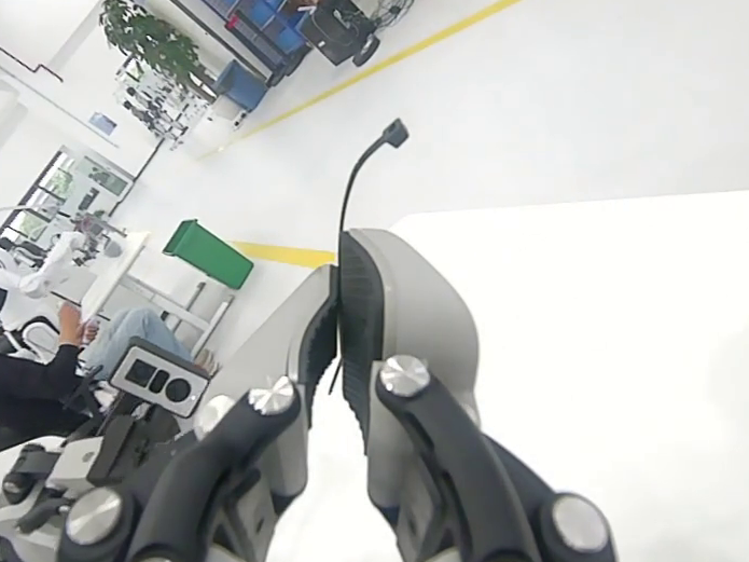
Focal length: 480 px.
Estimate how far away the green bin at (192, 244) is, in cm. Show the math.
True span ~ 48.3 cm
Edges: (173, 233), (249, 273)
Span in the image = sqrt((249 - 173)**2 + (273 - 233)**2) = 86 px
Distance = focal length * true span / span in the image = 480 * 48.3 / 86 = 269.6 cm
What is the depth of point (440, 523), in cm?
7.2
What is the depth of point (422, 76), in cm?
259.4
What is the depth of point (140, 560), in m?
0.062
